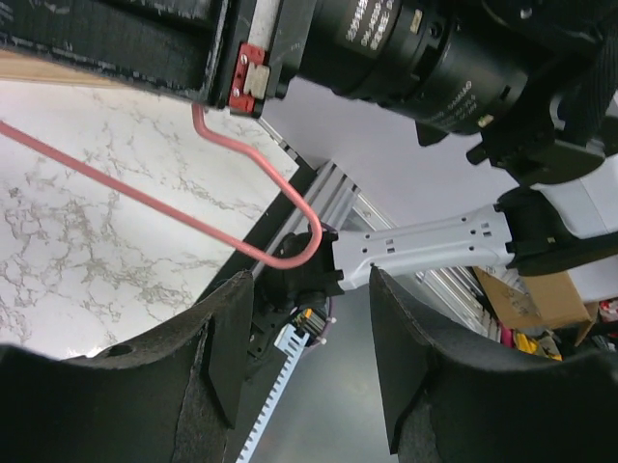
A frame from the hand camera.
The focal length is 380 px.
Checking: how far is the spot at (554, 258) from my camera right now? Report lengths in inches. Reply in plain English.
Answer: Looking through the camera, the spot at (554, 258) is about 15.1 inches away.
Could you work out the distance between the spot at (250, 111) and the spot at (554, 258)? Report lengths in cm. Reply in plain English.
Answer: The distance of the spot at (250, 111) from the spot at (554, 258) is about 37.9 centimeters.
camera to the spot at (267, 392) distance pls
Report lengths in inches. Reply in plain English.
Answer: Looking through the camera, the spot at (267, 392) is about 19.5 inches away.
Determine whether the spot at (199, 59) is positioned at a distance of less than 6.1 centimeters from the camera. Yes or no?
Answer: No
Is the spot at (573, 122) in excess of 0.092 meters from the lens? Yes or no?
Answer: Yes
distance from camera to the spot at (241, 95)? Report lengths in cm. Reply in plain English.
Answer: The spot at (241, 95) is at a depth of 11.9 centimeters.
